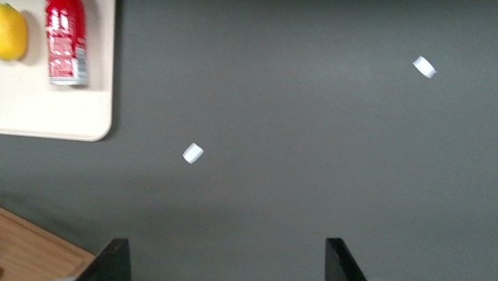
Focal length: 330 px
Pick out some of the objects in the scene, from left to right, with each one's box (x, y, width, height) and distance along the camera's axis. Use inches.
white tape piece: [183, 143, 21, 21], 20.6 in
white tape piece: [413, 56, 24, 23], 19.9 in

